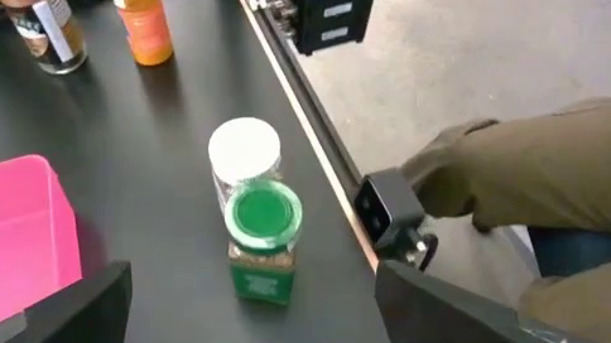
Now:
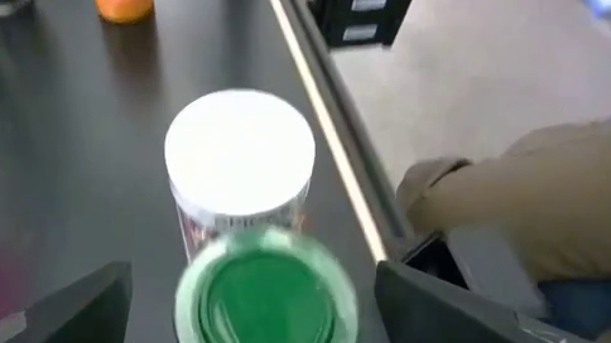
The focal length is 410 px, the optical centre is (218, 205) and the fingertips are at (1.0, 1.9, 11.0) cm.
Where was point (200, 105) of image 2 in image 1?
[224, 128]
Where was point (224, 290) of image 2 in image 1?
[246, 205]
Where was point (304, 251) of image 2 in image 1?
[279, 189]
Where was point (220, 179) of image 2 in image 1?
[237, 163]
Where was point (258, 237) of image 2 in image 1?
[256, 184]
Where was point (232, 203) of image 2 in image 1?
[244, 172]
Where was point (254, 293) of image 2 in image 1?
[259, 206]
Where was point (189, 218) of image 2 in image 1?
[224, 183]
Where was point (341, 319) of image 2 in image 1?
[295, 213]
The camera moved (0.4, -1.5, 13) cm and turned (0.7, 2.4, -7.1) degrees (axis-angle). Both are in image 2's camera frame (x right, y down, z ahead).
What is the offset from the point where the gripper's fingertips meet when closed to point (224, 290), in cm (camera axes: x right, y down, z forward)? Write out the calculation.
Match in image 1: (246, 205)
Lens distortion: small
Without the rotation = (246, 205) rotated by (-0.7, -2.4, 7.1) degrees = (228, 212)
Shift in y = 212 - 290 = -78 px
Pixels from centre = 212 - 205 = 7 px
Depth = (focal length × move down - pixels from centre × move ahead) / shift = (410 × (-1.5) - 7 × 13) / (-78) = (-615 - 91) / (-78) = -706 / (-78) = 9.1 cm
Right of the camera = (x - centre x) × depth / focal length = (224 - 218) × 9.1 / 410 = 0.1 cm
Down from the camera = (y - centre y) × depth / focal length = (290 - 205) × 9.1 / 410 = 1.9 cm
Offset = (right, down, depth) - fingertips = (0.1, 1.9, 9.1) - (1.0, 1.9, 11.0) = (-0.9, 0.0, -1.9) cm
Would closing now pinch that exact spot? yes
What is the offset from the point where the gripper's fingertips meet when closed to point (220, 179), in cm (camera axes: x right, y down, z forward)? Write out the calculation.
Match in image 1: (237, 163)
Lens distortion: small
Without the rotation = (237, 163) rotated by (-0.7, -2.4, 7.1) degrees = (225, 170)
Shift in y = 170 - 179 = -9 px, too small to triangulate
Estimated depth ≈ 11.5 cm
Right of the camera = (x - centre x) × depth / focal length = (220 - 218) × 11.5 / 410 = 0.1 cm
Down from the camera = (y - centre y) × depth / focal length = (179 - 205) × 11.5 / 410 = -0.7 cm
Offset = (right, down, depth) - fingertips = (0.1, -0.7, 11.5) - (1.0, 1.9, 11.0) = (-0.9, -2.6, 0.5) cm
Would closing now pinch that exact spot? no
